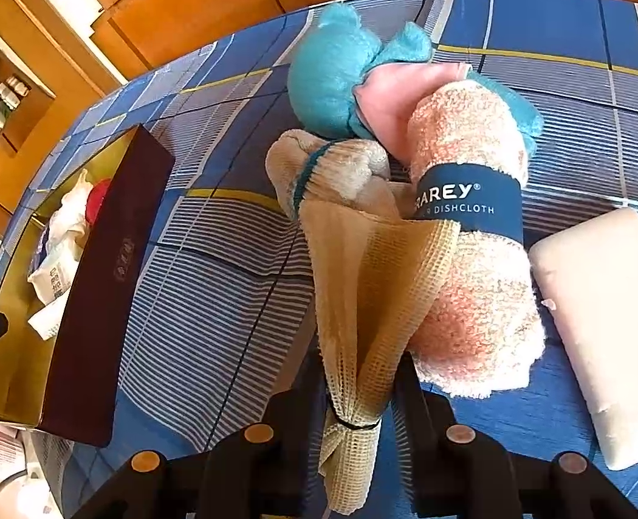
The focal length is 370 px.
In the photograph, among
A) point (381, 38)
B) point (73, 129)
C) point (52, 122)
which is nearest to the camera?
point (381, 38)

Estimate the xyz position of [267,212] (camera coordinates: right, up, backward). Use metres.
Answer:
(-0.032, 0.029, -0.229)

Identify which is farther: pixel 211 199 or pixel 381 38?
pixel 381 38

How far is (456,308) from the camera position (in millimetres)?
109

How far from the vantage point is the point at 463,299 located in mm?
109

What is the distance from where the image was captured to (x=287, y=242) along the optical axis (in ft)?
0.689

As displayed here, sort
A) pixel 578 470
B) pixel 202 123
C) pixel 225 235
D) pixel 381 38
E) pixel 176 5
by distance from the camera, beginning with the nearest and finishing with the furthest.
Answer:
pixel 578 470, pixel 225 235, pixel 381 38, pixel 202 123, pixel 176 5

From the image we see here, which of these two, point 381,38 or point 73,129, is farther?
point 73,129

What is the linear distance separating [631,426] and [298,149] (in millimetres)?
173

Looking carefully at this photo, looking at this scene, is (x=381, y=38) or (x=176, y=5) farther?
(x=176, y=5)

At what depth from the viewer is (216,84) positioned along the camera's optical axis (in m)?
0.386

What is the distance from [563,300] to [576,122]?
11.9 centimetres

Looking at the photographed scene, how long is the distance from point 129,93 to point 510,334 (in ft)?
2.441

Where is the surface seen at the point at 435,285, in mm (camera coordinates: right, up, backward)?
(32, -7, -100)

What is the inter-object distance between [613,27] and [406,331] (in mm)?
291

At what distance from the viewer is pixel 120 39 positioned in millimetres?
600

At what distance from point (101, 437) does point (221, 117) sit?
0.929 feet

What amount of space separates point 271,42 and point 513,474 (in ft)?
1.455

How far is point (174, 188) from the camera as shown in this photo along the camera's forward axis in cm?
30.5

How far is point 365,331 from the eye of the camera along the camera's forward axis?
0.343 ft

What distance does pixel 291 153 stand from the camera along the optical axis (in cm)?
16.2

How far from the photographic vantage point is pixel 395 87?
173 mm

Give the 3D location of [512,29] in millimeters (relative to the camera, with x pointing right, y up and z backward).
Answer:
(143, 179, -219)
